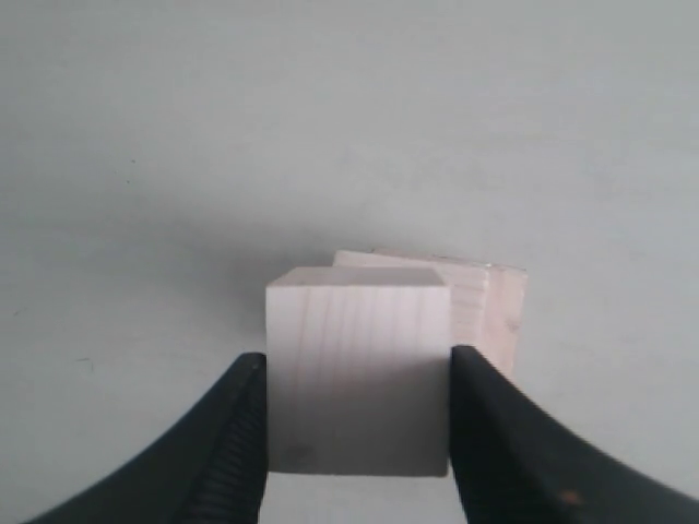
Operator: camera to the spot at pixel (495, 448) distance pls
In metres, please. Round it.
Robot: 0.08
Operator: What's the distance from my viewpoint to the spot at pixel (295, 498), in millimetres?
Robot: 361
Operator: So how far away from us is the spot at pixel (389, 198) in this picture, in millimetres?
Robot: 364
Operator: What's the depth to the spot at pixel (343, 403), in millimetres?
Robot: 110
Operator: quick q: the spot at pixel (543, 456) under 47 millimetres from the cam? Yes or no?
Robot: no
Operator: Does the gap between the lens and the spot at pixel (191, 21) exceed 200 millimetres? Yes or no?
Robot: yes
